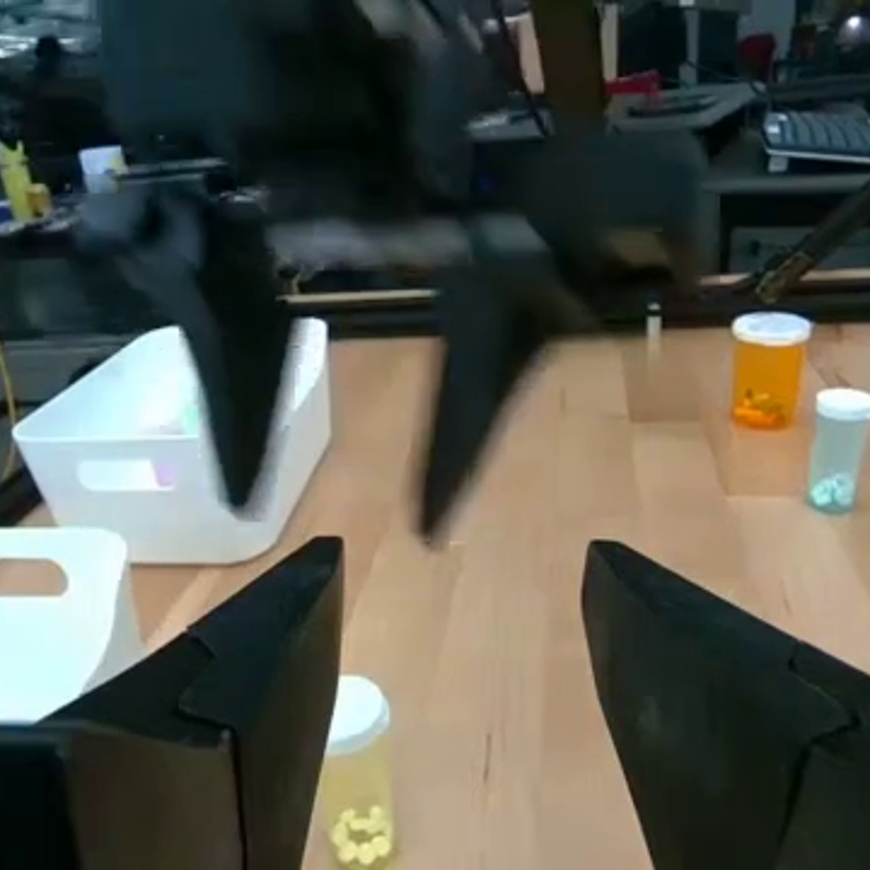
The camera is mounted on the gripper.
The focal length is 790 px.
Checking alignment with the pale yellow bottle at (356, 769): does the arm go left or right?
left
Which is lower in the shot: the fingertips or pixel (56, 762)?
pixel (56, 762)
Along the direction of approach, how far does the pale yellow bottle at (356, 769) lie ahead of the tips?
approx. 9.9 cm
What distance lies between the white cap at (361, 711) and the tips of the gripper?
approx. 15.1 cm
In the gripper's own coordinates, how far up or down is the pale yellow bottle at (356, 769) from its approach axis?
12.5 cm down
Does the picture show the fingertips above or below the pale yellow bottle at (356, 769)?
above
